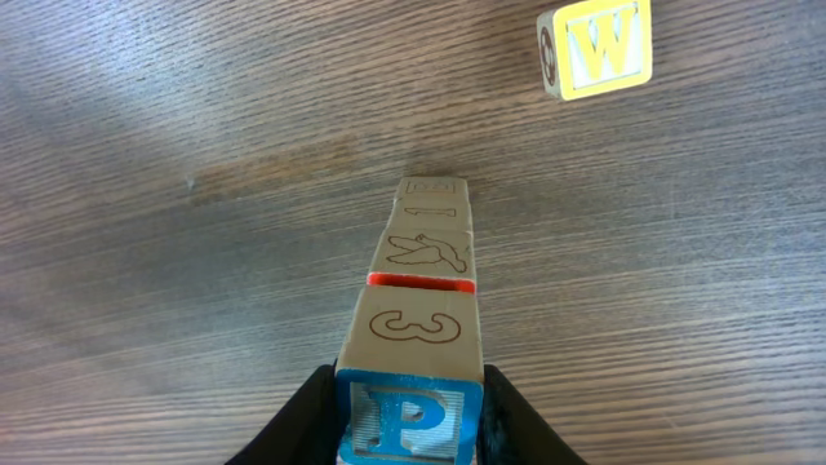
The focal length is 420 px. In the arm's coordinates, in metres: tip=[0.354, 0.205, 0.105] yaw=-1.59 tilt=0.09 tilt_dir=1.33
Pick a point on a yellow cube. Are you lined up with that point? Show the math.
Yellow cube: at (591, 32)
Spot straight below the gripper: (408, 385)
Gap right in the image ≈ 0.053 m
Gap up in the image ≈ 0.075 m
Image right, in the arm's axes = (cos(yaw), sin(yaw)) = (cos(-1.59), sin(-1.59)) = (-0.019, -1.000)
Image up, in the arm's axes = (-sin(yaw), cos(yaw)) = (1.000, -0.019)
Move = gap right × image right + gap up × image up = 0.053 × (-0.019, -1.000) + 0.075 × (1.000, -0.019) = (0.074, -0.054) m
Goal = tip + move = (0.354, 0.205) + (0.074, -0.054) = (0.428, 0.151) m
Distance to move = √(0.074² + (-0.054)²) = 0.092 m
Lined up (within 0.02 m)? 0.092 ≥ 0.02, so no
